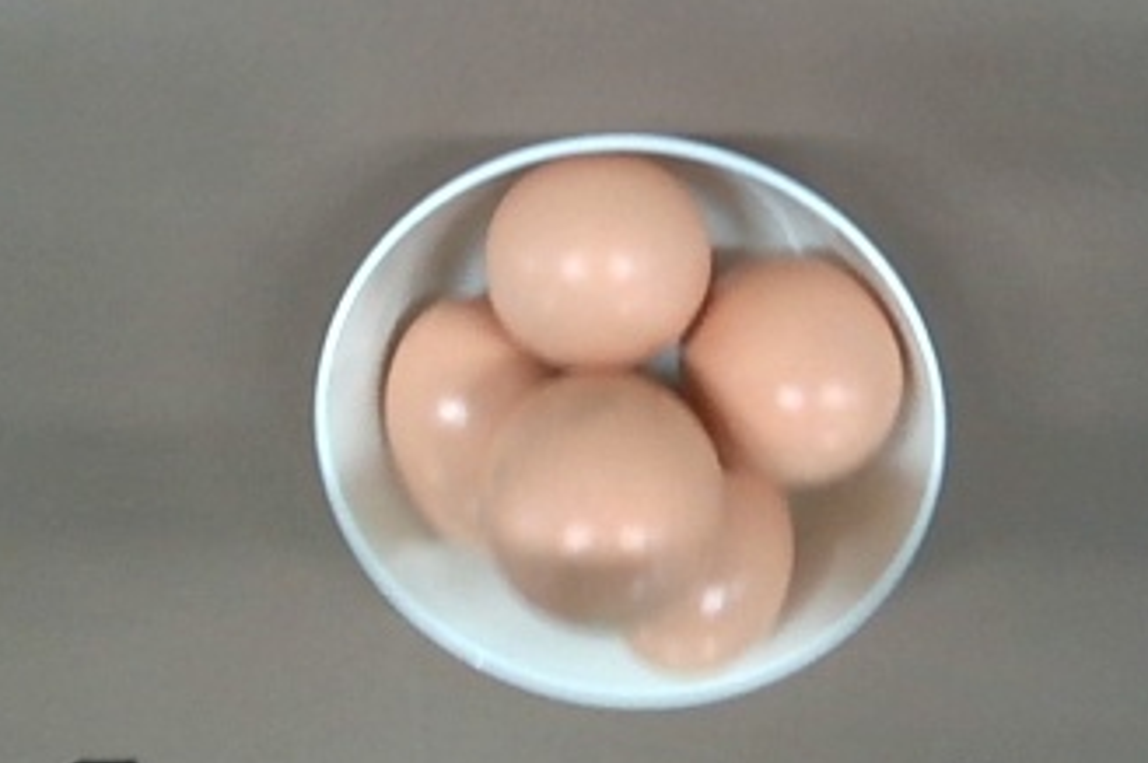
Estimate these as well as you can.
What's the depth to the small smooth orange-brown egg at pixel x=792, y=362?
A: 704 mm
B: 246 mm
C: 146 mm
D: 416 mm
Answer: B: 246 mm
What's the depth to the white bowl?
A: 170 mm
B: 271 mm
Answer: B: 271 mm
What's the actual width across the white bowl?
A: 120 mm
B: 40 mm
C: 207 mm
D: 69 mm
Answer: A: 120 mm
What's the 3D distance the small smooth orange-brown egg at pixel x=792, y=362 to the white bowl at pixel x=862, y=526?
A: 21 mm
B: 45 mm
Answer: B: 45 mm
